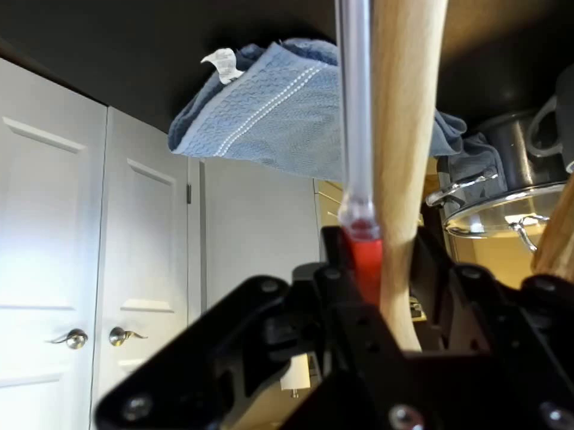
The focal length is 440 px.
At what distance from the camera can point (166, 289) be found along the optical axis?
1.97 metres

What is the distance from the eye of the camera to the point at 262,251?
202.9 centimetres

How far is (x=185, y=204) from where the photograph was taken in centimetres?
220.8

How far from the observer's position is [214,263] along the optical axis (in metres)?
2.18

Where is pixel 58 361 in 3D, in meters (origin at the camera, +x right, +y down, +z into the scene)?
(-0.767, 0.495, 1.503)

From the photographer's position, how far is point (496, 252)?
3.94 meters

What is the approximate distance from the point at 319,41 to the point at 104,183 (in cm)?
162.1

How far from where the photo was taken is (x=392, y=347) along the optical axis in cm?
8.9

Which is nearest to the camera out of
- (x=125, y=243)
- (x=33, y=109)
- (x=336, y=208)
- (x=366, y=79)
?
(x=366, y=79)

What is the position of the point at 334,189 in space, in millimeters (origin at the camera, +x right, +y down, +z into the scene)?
(232, -124, 2129)

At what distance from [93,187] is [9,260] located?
433 millimetres

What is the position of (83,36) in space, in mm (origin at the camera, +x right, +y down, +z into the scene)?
(-171, -151, 376)

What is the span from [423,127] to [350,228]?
4.2 cm

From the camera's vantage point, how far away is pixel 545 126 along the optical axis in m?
0.49

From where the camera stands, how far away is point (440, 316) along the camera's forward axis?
13.7 cm

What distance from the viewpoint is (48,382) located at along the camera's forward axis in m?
1.46

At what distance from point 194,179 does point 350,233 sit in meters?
2.21

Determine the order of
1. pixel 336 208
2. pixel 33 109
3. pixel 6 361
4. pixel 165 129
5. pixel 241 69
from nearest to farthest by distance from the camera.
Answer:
1. pixel 241 69
2. pixel 165 129
3. pixel 6 361
4. pixel 33 109
5. pixel 336 208

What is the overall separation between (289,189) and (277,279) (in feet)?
6.28

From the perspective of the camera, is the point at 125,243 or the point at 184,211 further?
the point at 184,211

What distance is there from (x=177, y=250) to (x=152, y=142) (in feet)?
1.74

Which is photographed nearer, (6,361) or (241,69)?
(241,69)
